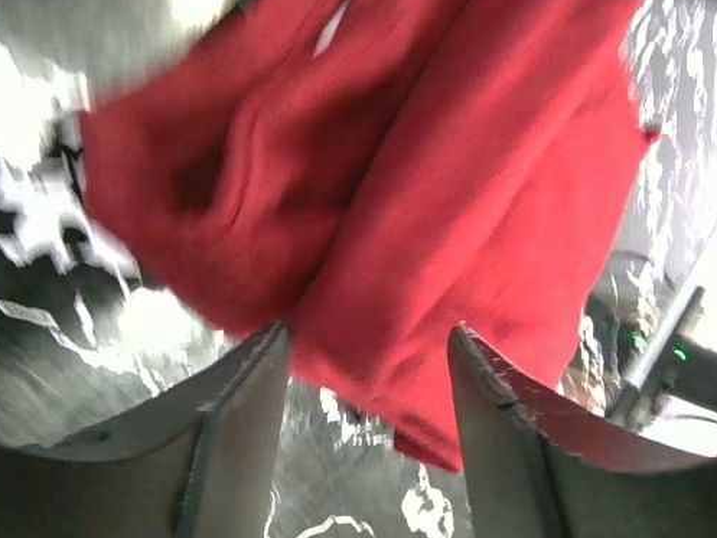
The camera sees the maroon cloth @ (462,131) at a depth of 0.172 m.
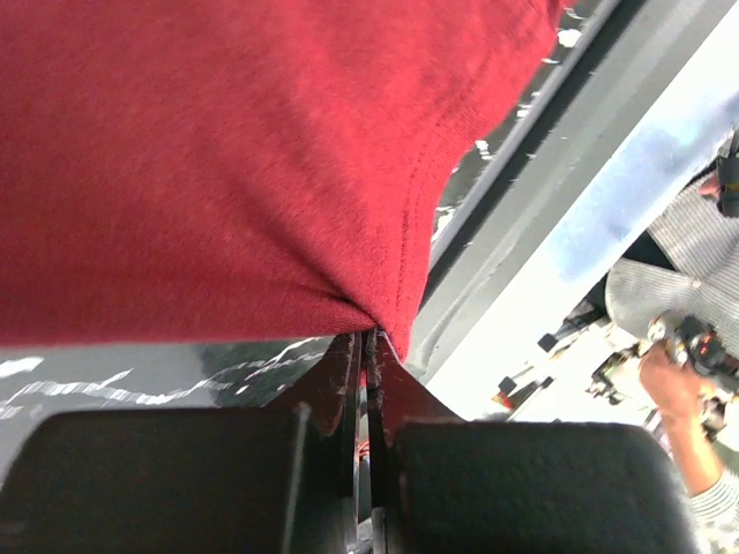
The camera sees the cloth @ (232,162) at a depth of 0.130 m.
